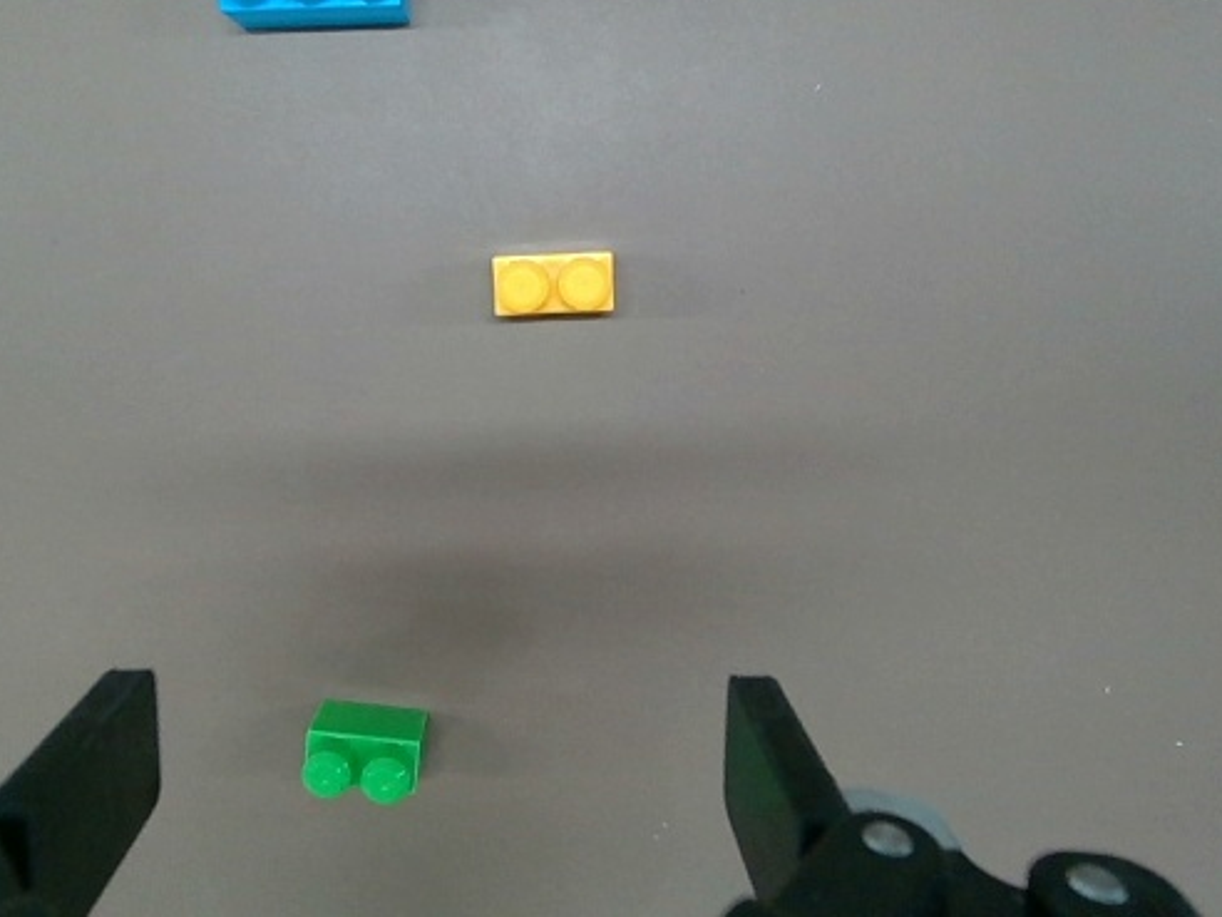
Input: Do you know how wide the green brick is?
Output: around 0.064 m
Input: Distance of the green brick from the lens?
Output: around 0.525 m
